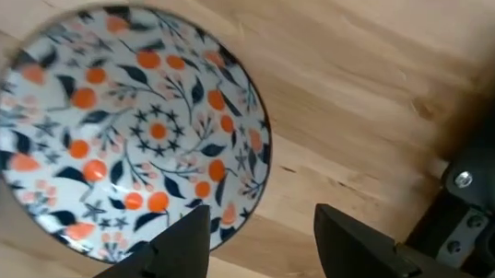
In the photo, does the patterned bowl near (133, 132) need to be moved right or left to come in line with the stationary gripper?
right
Can you tell me whether moving the gripper 0.06 m forward would bring its fingertips beyond the patterned bowl near (133, 132)?
No.
Which vertical direction in the image should the gripper move in to line up with the patterned bowl near (133, 132)?
up
